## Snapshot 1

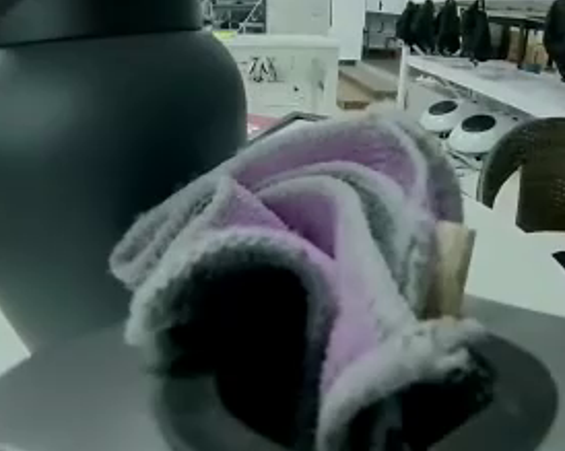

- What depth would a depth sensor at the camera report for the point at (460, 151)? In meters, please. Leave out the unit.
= 1.33
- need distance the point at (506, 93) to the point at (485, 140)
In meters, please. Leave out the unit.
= 0.37
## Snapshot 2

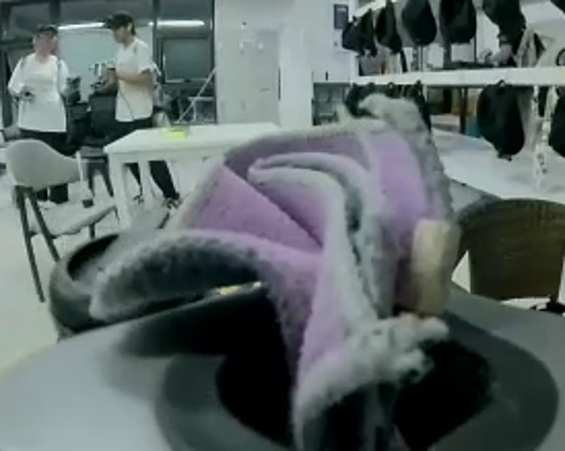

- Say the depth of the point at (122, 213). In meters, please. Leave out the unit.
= 1.35
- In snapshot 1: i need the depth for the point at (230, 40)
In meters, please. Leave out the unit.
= 1.15
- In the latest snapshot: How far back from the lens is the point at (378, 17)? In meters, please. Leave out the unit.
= 1.24
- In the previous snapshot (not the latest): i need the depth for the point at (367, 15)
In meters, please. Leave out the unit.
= 3.84
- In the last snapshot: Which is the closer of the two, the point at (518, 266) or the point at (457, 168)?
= point at (518, 266)
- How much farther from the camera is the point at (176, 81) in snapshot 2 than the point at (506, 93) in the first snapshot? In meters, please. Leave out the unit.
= 3.66
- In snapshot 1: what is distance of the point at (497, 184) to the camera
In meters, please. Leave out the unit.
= 0.51
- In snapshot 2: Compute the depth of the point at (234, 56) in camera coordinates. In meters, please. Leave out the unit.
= 4.04
